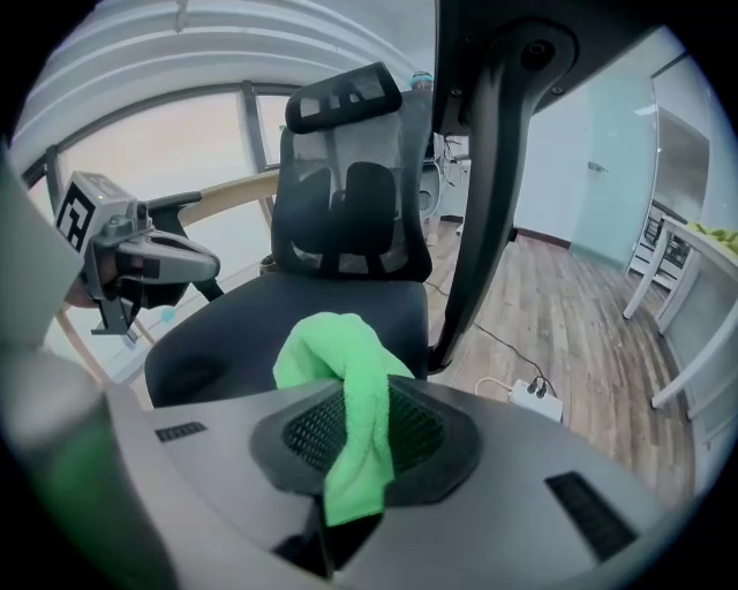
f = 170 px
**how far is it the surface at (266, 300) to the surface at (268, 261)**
89.6 centimeters

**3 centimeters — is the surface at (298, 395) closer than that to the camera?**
no

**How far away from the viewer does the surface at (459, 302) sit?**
15.8 centimeters

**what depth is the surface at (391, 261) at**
43.6 centimeters

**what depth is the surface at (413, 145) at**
32.3 centimeters

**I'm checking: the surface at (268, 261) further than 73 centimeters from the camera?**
yes

